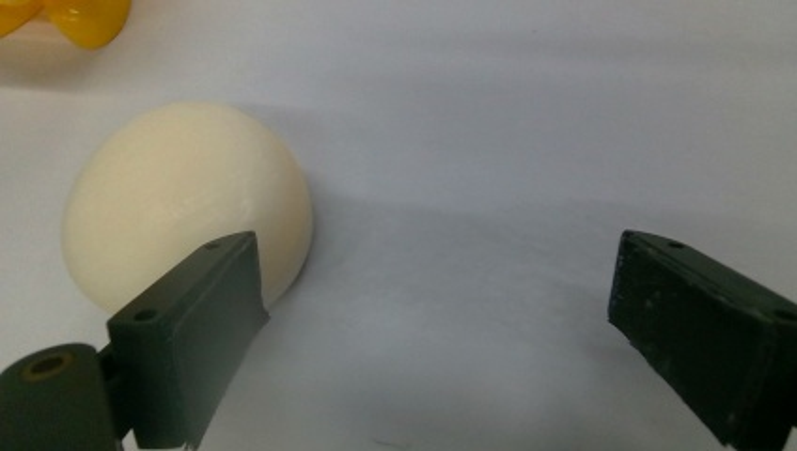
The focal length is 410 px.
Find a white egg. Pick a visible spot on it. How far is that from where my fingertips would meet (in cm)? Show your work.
Where the fingertips would meet: at (430, 249), depth ≈ 11.2 cm
White egg: at (192, 179), depth ≈ 10.7 cm
Forward = object depth - fingertip depth = 10.7 - 11.2 = -0.5 cm
Right of the fingertips ≈ -6.3 cm
Down from the fingertips ≈ -1.9 cm
Straight-line distance = √(forward² + right² + down²) = √((-0.5)² + (-6.3)² + (-1.9)²) = 6.6 cm
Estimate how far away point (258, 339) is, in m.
0.131
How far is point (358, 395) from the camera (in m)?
0.121
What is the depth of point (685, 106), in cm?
13.4
